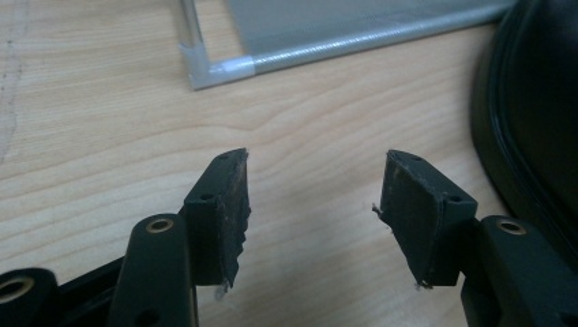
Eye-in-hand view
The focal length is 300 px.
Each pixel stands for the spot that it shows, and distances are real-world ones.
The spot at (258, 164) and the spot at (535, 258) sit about 11.0 cm from each other.
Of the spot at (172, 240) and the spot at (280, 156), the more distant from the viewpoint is the spot at (280, 156).
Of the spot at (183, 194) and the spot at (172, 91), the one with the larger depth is the spot at (172, 91).
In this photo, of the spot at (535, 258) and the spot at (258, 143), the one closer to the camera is the spot at (535, 258).
